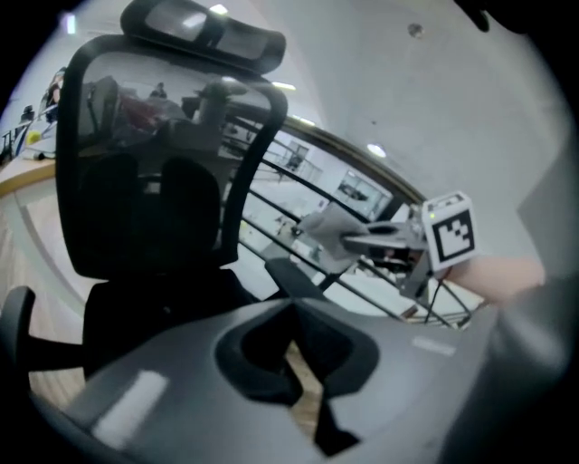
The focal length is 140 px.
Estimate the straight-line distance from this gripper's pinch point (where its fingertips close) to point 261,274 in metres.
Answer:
0.823

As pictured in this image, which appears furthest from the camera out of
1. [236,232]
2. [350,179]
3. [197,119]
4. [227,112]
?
[350,179]

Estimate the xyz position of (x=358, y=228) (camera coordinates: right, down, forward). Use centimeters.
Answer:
(11.3, -0.6, 20.9)

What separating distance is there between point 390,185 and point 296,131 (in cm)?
45.8

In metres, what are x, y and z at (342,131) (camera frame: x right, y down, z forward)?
(1.813, -3.487, 3.908)

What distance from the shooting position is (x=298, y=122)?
49.6 centimetres

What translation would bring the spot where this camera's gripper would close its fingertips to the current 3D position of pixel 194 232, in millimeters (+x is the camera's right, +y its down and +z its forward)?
(-238, -54, 181)

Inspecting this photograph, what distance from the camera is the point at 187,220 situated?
0.268m

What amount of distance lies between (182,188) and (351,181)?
215.65 inches

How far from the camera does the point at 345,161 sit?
50.8 cm

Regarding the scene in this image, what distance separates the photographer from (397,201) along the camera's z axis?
480 mm

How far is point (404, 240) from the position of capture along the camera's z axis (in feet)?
0.489

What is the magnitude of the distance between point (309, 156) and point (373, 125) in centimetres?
225.9

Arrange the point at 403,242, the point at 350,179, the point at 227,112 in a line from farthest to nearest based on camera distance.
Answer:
the point at 350,179 > the point at 227,112 > the point at 403,242

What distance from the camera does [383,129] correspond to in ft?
9.120

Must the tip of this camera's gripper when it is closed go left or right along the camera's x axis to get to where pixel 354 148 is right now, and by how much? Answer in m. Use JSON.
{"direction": "right", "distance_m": 0.248}

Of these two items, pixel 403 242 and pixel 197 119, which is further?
pixel 197 119

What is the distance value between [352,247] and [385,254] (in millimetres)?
54

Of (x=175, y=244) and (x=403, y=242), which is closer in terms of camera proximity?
(x=403, y=242)

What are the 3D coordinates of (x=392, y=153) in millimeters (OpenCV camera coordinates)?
(3282, -2539, 3400)

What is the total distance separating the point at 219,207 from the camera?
30.5cm

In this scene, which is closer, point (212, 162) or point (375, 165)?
point (212, 162)

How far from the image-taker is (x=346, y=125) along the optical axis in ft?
11.523

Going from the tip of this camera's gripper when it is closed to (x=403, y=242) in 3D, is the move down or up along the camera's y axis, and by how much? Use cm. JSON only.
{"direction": "up", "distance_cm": 4.0}

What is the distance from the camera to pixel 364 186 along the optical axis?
4.601 meters

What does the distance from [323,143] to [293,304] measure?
1.967 feet

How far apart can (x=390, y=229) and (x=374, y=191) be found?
5461mm
